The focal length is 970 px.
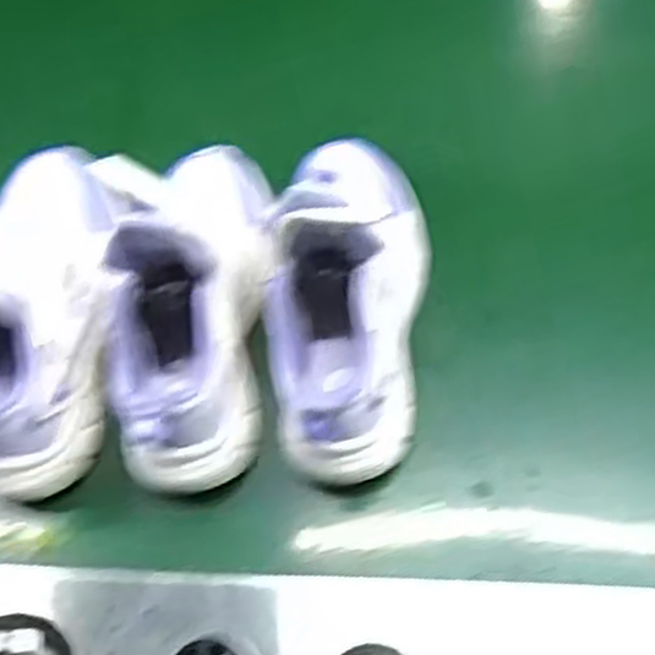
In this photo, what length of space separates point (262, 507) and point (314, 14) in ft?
1.413

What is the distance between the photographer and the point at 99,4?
32.62 inches

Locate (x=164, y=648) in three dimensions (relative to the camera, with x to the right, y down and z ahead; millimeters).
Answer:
(-98, 196, 595)

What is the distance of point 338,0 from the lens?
0.868 m

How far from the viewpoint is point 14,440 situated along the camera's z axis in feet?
2.040

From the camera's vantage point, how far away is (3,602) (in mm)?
646

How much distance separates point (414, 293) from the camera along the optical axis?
0.693 meters

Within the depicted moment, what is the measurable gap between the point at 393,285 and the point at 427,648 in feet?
0.811

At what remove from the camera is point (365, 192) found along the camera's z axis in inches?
27.35

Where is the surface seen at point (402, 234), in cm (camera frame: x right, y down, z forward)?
(5.4, -6.6, 70.1)

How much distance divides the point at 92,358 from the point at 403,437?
21.5 cm

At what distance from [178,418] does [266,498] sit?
130 millimetres

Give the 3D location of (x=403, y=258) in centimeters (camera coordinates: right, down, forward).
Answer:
(5.5, -4.8, 69.3)

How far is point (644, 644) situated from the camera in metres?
0.579

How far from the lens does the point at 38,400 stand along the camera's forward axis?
0.637 metres

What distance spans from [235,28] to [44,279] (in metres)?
0.317

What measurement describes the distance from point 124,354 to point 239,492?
144 millimetres

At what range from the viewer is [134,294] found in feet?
2.061
